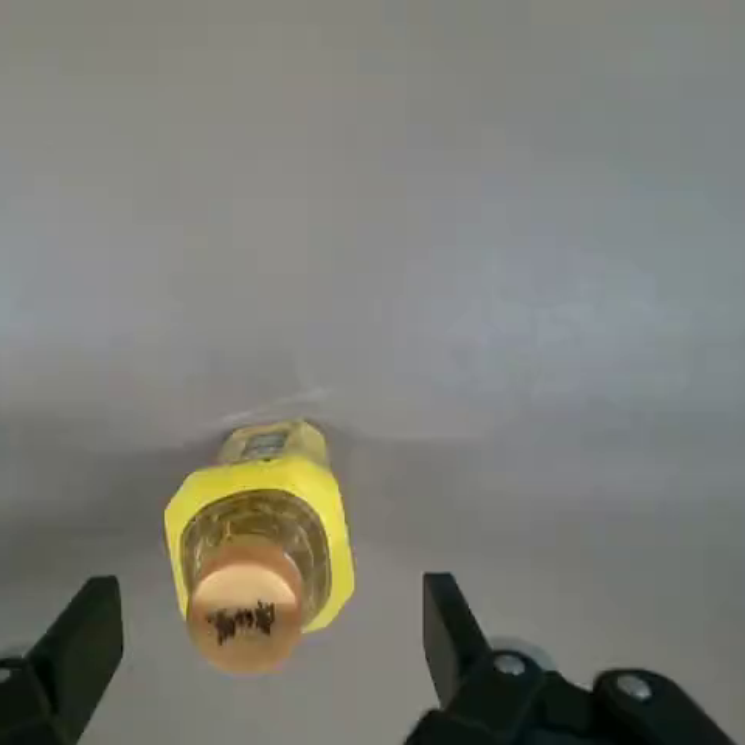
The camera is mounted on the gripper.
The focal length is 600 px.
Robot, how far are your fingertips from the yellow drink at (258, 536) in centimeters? Approximately 1.3 cm
